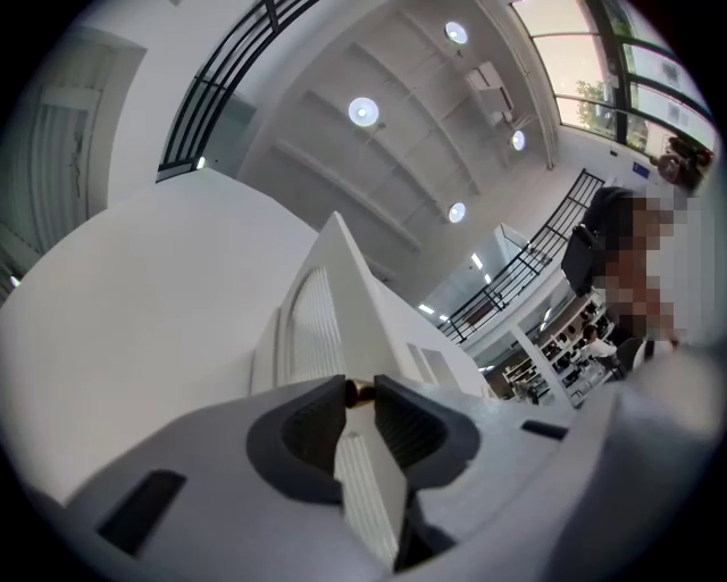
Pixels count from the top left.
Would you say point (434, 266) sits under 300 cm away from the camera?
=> no
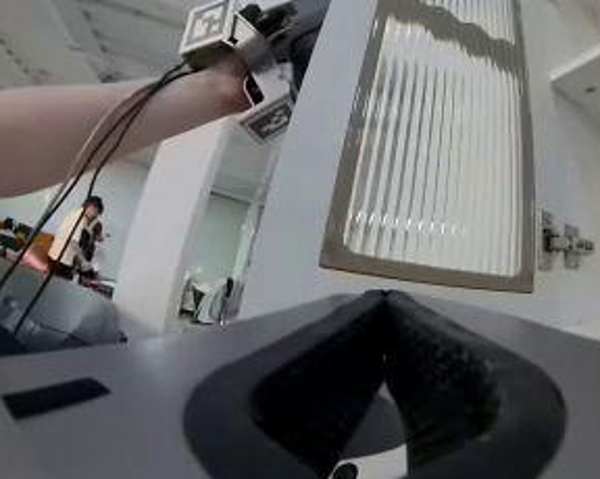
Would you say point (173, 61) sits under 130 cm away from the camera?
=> no
